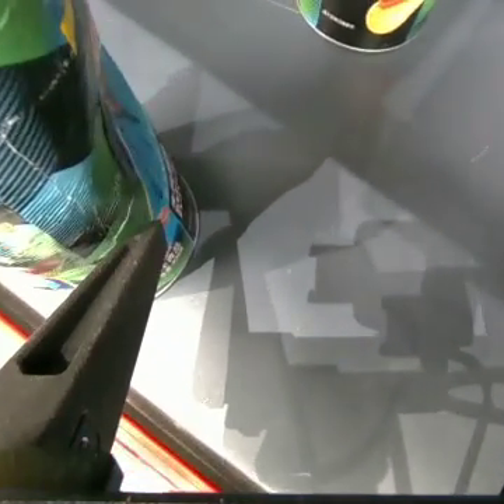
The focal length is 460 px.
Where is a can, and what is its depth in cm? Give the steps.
Pixel: (367, 25)
Edges: (311, 25), (420, 25)
Size in the image = 420 − 311 = 109 px
Real size ≈ 5.1 cm
Depth = focal length × real size ÷ size in the image = 460 × 5.1 ÷ 109 = 21.5 cm
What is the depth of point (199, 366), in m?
0.17
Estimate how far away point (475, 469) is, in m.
0.17
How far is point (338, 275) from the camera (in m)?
0.19
